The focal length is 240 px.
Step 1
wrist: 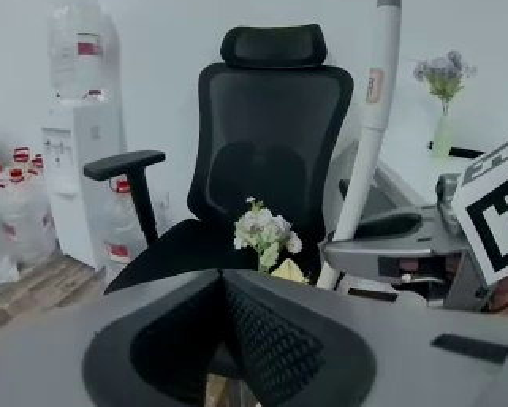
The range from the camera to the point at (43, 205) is 101.7 cm.
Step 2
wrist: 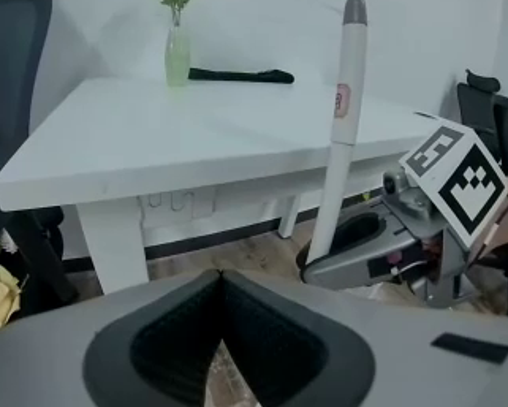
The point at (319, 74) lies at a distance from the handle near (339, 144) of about 87.9 cm.
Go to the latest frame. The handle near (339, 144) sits 17.9 cm from the camera.
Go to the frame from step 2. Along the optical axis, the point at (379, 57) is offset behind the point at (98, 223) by 83.5 cm.
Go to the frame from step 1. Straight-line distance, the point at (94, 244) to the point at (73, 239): 15.8 cm.
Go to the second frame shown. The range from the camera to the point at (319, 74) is 88.8 cm.
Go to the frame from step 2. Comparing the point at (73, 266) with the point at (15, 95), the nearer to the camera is the point at (15, 95).
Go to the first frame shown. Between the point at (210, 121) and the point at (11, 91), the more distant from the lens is the point at (11, 91).
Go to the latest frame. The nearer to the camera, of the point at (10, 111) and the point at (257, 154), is the point at (257, 154).
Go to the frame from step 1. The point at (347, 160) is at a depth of 89.1 cm.
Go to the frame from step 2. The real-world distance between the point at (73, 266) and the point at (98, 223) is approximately 98.4 cm.
